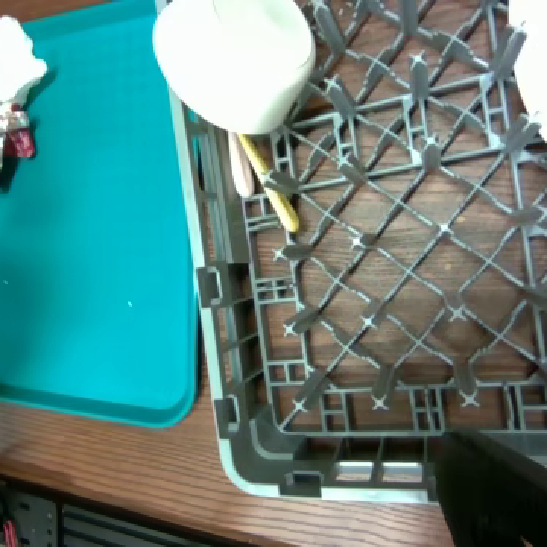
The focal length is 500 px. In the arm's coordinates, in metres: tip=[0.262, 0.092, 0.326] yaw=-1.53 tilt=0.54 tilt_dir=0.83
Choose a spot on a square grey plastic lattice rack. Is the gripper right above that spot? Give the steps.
Square grey plastic lattice rack: at (380, 316)
Where the gripper would land: (367, 293)
Error right in the picture ≈ 0.010 m
Error up in the picture ≈ -0.017 m
Picture right, in the arm's axes = (cos(yaw), sin(yaw)) = (cos(-1.53), sin(-1.53)) = (0.041, -0.999)
Picture up, in the arm's axes = (-sin(yaw), cos(yaw)) = (0.999, 0.041)
Move = error right × picture right + error up × picture up = 0.010 × (0.041, -0.999) + (-0.017) × (0.999, 0.041) = (-0.017, -0.011) m
New position = tip + move = (0.262, 0.092) + (-0.017, -0.011) = (0.245, 0.081) m
Distance to move = √((-0.017)² + (-0.011)²) = 0.02025 m
Lined up (within 0.02 m)? 0.02025 ≥ 0.02, so no
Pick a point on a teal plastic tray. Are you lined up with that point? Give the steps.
Teal plastic tray: at (79, 294)
Where the gripper would land: (367, 293)
Error right in the picture ≈ -0.291 m
Error up in the picture ≈ -0.015 m
Picture right, in the arm's axes = (cos(yaw), sin(yaw)) = (cos(-1.53), sin(-1.53)) = (0.041, -0.999)
Picture up, in the arm's axes = (-sin(yaw), cos(yaw)) = (0.999, 0.041)
Move = error right × picture right + error up × picture up = -0.291 × (0.041, -0.999) + (-0.015) × (0.999, 0.041) = (-0.027, 0.290) m
New position = tip + move = (0.262, 0.092) + (-0.027, 0.290) = (0.235, 0.382) m
Distance to move = √((-0.027)² + 0.290²) = 0.291 m
Lined up (within 0.02 m)? 0.291 ≥ 0.02, so no
